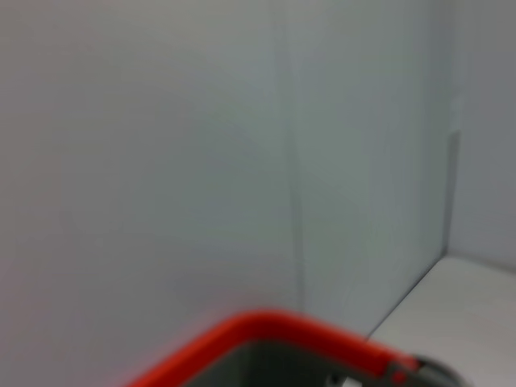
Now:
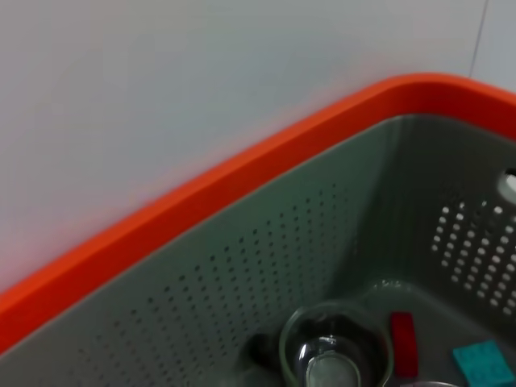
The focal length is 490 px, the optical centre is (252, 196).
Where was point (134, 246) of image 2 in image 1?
out of view
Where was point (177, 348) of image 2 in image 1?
out of view
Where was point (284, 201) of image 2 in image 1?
out of view
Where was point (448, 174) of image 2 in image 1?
[290, 383]
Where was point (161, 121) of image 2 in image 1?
out of view
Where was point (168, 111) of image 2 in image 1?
out of view
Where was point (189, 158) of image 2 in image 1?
out of view
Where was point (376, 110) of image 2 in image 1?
[227, 341]
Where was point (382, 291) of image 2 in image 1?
out of view
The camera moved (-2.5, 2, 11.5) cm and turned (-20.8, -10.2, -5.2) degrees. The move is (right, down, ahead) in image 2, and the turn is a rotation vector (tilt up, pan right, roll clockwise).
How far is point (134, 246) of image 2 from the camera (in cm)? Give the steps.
Same point in image 1: out of view, so can't triangulate
Estimated depth ≈ 23.2 cm
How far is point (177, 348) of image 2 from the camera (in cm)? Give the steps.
Same point in image 1: out of view, so can't triangulate
Estimated depth ≈ 29.9 cm
